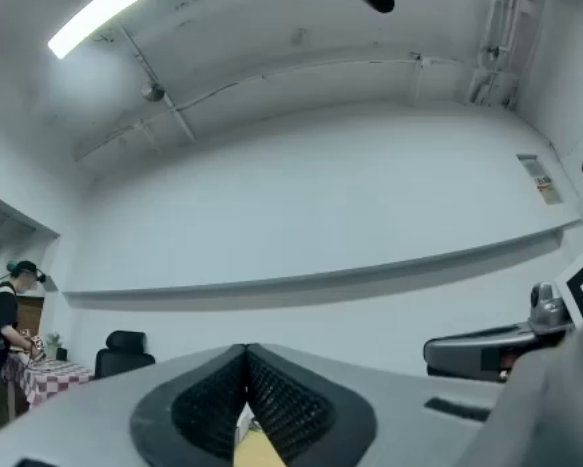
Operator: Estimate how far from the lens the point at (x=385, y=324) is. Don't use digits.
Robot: One hundred eighteen centimetres
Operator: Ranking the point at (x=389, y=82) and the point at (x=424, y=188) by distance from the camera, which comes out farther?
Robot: The point at (x=389, y=82)
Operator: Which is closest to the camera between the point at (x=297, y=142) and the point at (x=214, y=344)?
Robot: The point at (x=214, y=344)
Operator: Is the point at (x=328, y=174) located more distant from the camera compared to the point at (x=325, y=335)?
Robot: Yep
